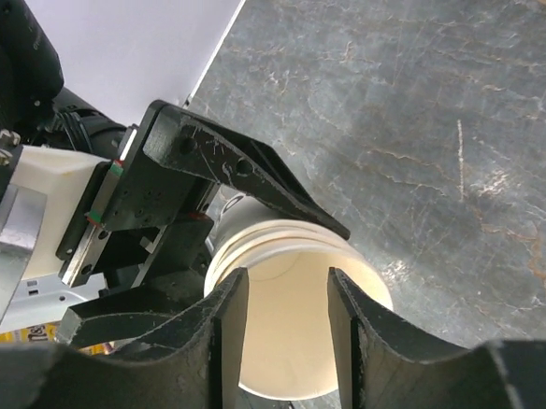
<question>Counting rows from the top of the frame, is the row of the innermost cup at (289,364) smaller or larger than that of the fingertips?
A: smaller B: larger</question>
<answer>B</answer>
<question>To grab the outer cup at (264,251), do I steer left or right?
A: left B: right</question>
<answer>A</answer>
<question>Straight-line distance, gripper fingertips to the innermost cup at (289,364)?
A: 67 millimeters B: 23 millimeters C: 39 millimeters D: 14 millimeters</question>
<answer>A</answer>
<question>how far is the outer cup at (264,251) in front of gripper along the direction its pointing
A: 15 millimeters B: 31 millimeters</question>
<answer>A</answer>
